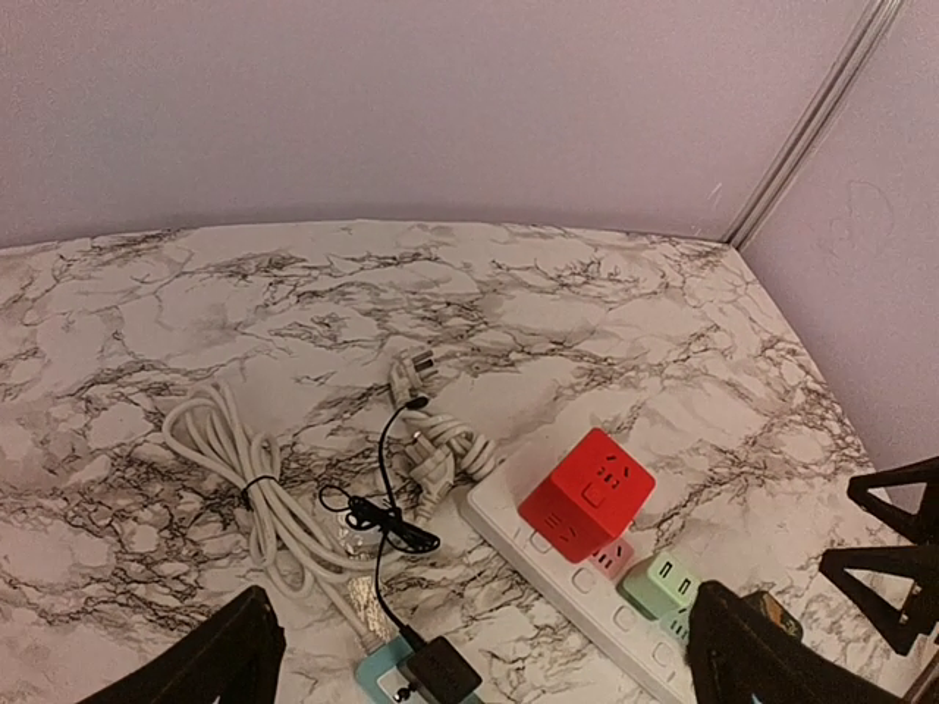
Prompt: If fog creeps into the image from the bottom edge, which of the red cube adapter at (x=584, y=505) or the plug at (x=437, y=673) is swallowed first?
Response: the plug

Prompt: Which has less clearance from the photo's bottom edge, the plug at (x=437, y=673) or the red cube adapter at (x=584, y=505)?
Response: the plug

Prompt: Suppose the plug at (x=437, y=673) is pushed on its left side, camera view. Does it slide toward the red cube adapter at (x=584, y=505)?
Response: yes

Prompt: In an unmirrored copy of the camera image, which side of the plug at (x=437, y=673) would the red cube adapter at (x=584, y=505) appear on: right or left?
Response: right

